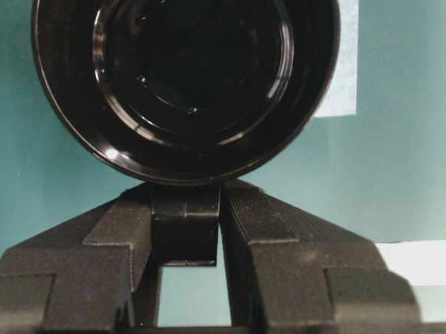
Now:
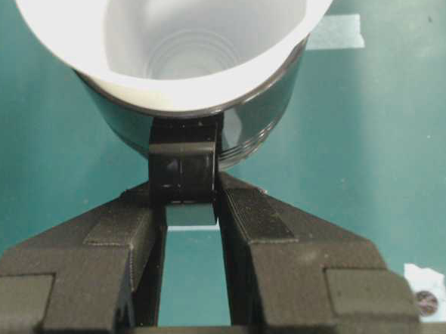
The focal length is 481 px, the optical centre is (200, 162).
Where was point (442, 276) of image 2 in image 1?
out of view
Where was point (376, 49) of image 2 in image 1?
out of view
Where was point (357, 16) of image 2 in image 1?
out of view
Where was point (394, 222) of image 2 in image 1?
out of view
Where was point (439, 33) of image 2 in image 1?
out of view
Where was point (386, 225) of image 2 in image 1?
out of view
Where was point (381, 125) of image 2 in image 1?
out of view
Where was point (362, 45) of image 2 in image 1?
out of view
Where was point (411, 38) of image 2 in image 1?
out of view
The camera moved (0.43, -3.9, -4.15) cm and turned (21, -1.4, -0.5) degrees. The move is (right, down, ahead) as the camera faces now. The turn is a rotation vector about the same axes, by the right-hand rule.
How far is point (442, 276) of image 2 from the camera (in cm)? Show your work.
Same point in image 1: out of view, so can't triangulate
Depth by eye: about 21.3 cm
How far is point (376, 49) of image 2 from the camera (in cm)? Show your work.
Same point in image 1: out of view, so can't triangulate
Depth by eye: about 23.7 cm
